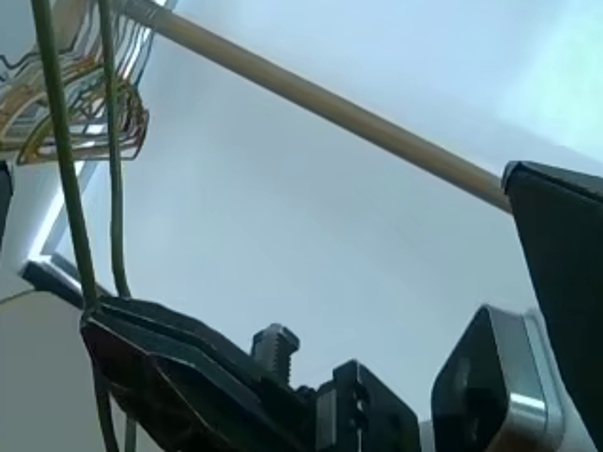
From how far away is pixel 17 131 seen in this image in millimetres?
681

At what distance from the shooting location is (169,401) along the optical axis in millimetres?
181

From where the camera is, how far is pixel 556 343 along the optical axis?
0.10m

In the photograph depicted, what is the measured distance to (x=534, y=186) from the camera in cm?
10.7

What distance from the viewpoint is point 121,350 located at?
0.18m

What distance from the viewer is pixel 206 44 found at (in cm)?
76.9
